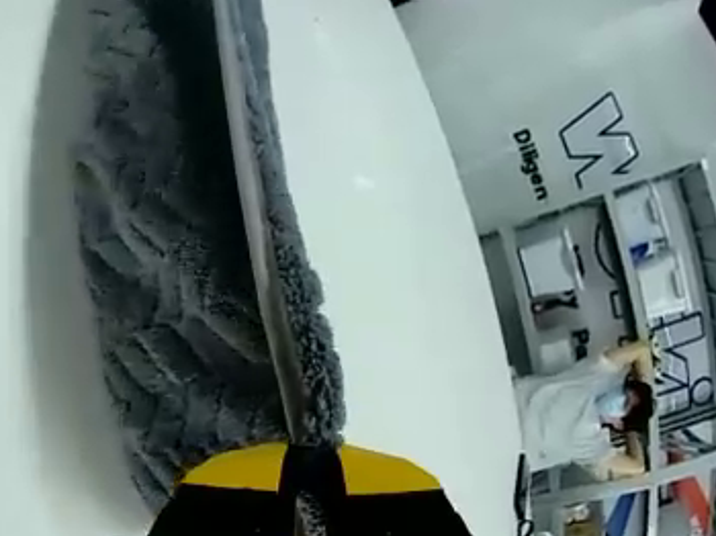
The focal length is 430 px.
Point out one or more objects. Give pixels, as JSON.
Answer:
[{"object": "towel", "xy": [187, 185]}]

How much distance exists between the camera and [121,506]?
0.171 m

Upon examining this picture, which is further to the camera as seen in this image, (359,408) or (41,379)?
(359,408)

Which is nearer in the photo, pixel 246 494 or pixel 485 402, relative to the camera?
pixel 246 494

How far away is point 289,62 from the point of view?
0.449m

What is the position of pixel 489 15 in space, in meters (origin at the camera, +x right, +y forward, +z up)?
(0.878, 2.305, 1.570)

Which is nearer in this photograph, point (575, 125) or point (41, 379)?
point (41, 379)

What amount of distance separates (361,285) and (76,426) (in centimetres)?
31.8

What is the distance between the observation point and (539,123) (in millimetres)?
2298

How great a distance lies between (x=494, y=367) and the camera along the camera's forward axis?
86.1cm

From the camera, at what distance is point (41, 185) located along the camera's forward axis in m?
0.177

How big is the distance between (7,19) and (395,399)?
1.564ft

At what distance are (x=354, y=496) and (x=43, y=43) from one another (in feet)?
0.933

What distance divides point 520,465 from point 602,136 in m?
2.044

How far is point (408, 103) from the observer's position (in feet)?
2.752

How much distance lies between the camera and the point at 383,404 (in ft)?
1.386

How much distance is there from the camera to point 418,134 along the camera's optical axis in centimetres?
82.1

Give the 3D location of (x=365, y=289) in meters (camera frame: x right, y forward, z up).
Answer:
(0.008, 0.452, -0.023)
